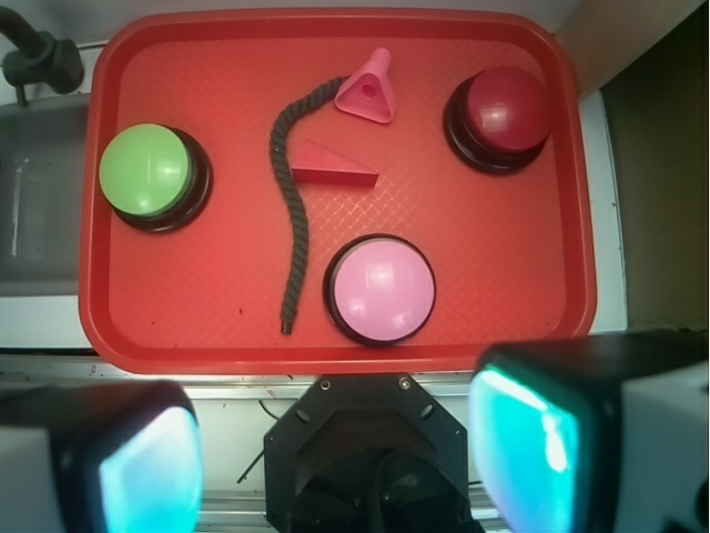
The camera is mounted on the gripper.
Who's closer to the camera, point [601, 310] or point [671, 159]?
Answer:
Point [671, 159]
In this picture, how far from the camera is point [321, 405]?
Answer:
11.1in
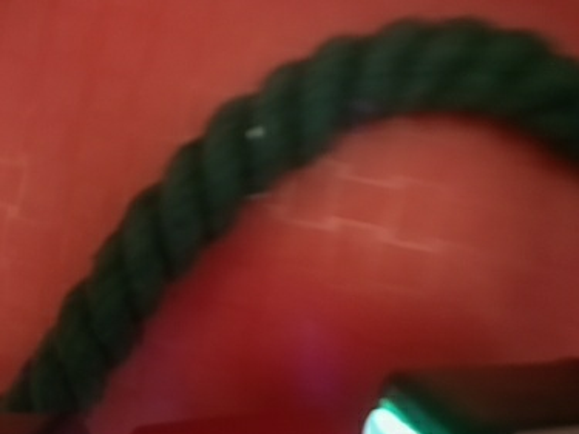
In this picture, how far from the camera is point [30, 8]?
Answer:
3.1in
